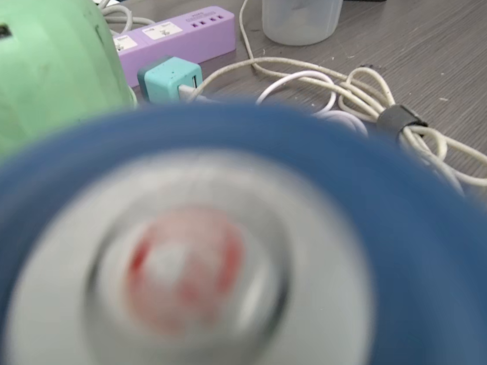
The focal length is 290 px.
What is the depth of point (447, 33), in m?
0.311
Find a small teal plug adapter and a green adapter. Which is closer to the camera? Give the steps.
Small teal plug adapter: pixel (171, 72), depth ≈ 24.0 cm
Green adapter: pixel (3, 54), depth ≈ 10.0 cm
Comparison: 10.0 < 24.0
Closer to the camera: green adapter
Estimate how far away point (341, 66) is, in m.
0.283
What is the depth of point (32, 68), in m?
0.105
